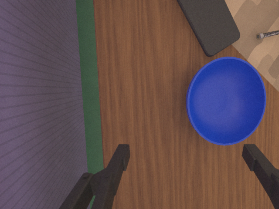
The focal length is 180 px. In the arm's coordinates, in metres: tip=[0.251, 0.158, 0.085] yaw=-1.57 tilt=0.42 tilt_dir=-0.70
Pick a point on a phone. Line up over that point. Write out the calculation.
Phone: pixel (210, 23)
Going straight down, the gripper lands at: (153, 121)
Gap right in the picture: about 0.099 m
Gap up in the picture: about 0.163 m
Picture right, in the arm's axes = (cos(yaw), sin(yaw)) = (cos(-1.57), sin(-1.57)) = (0.001, -1.000)
Picture up, in the arm's axes = (-sin(yaw), cos(yaw)) = (1.000, 0.001)
Move = gap right * picture right + gap up * picture up = 0.099 * (0.001, -1.000) + 0.163 * (1.000, 0.001) = (0.163, -0.099) m
Target = tip + move = (0.251, 0.158) + (0.163, -0.099) = (0.414, 0.059) m
Length of the move = sqrt(0.163^2 + (-0.099)^2) = 0.191 m
Lined up already (within 0.02 m)? 0.191 >= 0.02, so no
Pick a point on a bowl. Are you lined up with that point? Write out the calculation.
Bowl: pixel (226, 101)
Going straight down, the gripper lands at: (153, 121)
Gap right in the picture: about 0.134 m
Gap up in the picture: about 0.031 m
Picture right, in the arm's axes = (cos(yaw), sin(yaw)) = (cos(-1.57), sin(-1.57)) = (0.001, -1.000)
Picture up, in the arm's axes = (-sin(yaw), cos(yaw)) = (1.000, 0.001)
Move = gap right * picture right + gap up * picture up = 0.134 * (0.001, -1.000) + 0.031 * (1.000, 0.001) = (0.031, -0.134) m
Target = tip + move = (0.251, 0.158) + (0.031, -0.134) = (0.282, 0.024) m
Length of the move = sqrt(0.031^2 + (-0.134)^2) = 0.138 m
Lined up (within 0.02 m)? 0.138 >= 0.02, so no
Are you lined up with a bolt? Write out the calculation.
Bolt: pixel (267, 34)
Going straight down, the gripper lands at: (153, 121)
Gap right in the picture: about 0.214 m
Gap up in the picture: about 0.152 m
Picture right, in the arm's axes = (cos(yaw), sin(yaw)) = (cos(-1.57), sin(-1.57)) = (0.001, -1.000)
Picture up, in the arm's axes = (-sin(yaw), cos(yaw)) = (1.000, 0.001)
Move = gap right * picture right + gap up * picture up = 0.214 * (0.001, -1.000) + 0.152 * (1.000, 0.001) = (0.152, -0.214) m
Target = tip + move = (0.251, 0.158) + (0.152, -0.214) = (0.403, -0.056) m
Length of the move = sqrt(0.152^2 + (-0.214)^2) = 0.262 m
Lined up (within 0.02 m)? 0.262 >= 0.02, so no
